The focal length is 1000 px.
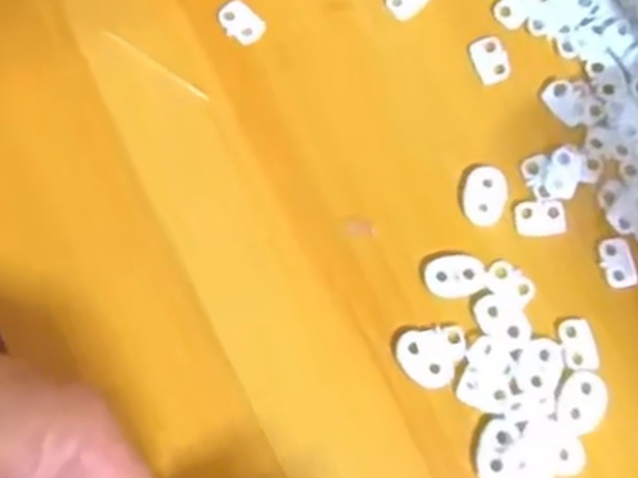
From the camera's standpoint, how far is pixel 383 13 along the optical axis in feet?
1.351

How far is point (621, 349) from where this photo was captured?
39.5cm

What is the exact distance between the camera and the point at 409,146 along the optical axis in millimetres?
399

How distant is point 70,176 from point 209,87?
0.220 feet

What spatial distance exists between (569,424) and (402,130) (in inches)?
4.93

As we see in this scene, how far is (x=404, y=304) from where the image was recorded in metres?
0.387

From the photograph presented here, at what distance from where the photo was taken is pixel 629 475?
1.301ft

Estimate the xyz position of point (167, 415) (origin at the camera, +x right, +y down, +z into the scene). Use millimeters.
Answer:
(-58, 66, 374)

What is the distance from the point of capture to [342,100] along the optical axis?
401mm

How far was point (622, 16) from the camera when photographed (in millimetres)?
414

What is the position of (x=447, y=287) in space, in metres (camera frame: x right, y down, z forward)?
(0.047, 0.018, 0.387)

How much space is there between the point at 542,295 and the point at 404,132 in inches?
3.18

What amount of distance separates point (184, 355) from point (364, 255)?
79 millimetres

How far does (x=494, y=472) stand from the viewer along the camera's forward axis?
0.374m

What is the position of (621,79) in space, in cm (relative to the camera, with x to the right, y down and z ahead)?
(11.8, -6.4, 41.2)

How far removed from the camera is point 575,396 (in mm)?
384

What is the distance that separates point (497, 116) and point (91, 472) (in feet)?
0.698

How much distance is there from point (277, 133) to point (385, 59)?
0.053 m
